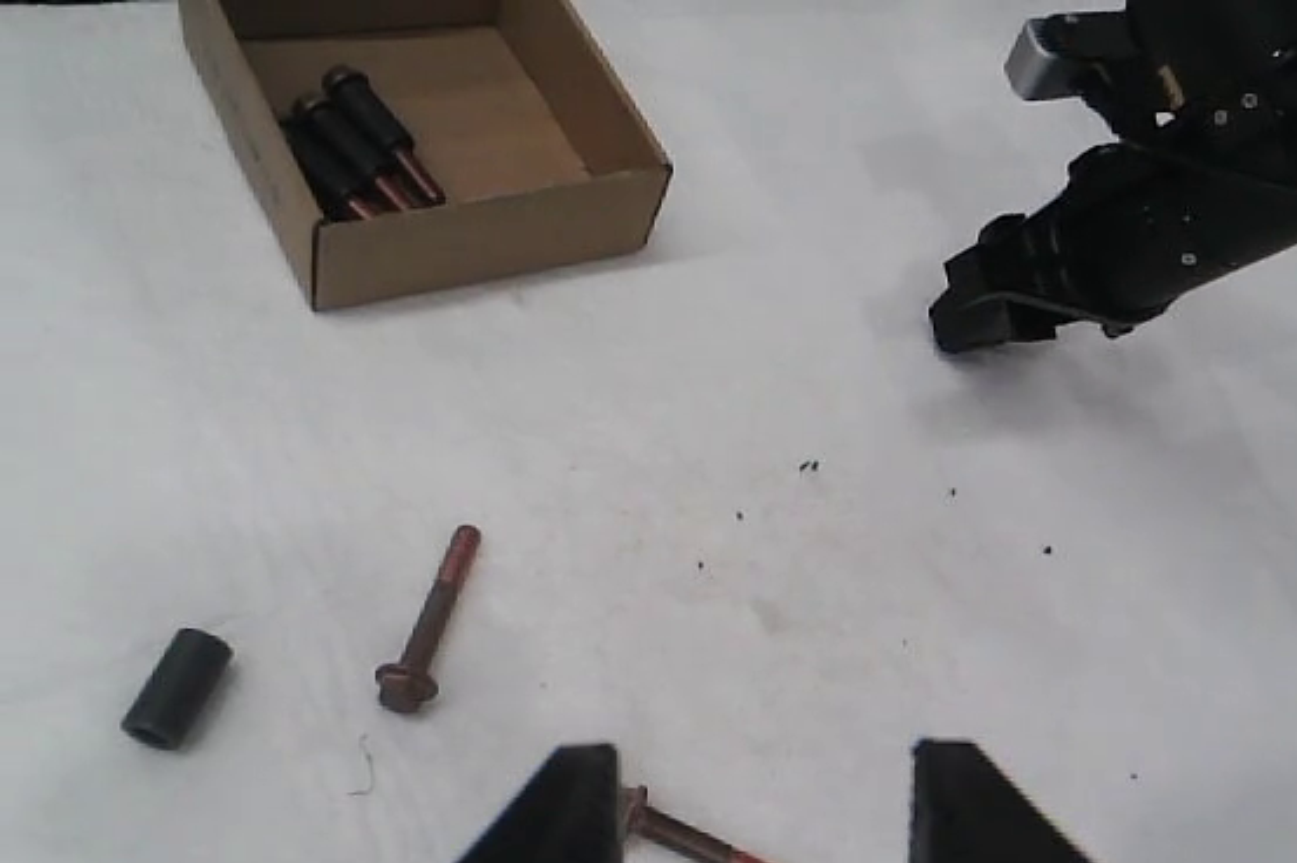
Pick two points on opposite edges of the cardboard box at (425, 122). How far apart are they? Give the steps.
True size ≈ 15.9 cm
Opposite edges: (240, 158), (620, 86)
Size in pixels = √((620 - 240)² + (158 - 86)²) = 387 px
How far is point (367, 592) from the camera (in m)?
0.404
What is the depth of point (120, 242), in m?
0.442
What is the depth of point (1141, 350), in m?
0.616
